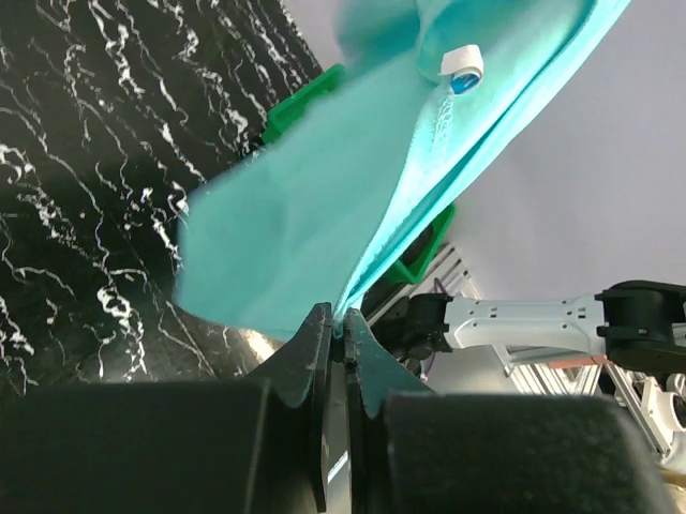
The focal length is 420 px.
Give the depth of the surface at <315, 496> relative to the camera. 7.4 cm
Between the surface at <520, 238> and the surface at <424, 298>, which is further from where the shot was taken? the surface at <520, 238>
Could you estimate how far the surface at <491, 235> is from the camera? 86.4 cm
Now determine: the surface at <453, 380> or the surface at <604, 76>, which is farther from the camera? the surface at <453, 380>
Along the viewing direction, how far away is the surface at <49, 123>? 49.3 cm
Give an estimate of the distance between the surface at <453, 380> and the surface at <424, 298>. 26.3 cm
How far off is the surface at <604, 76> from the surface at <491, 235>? 34.0 cm
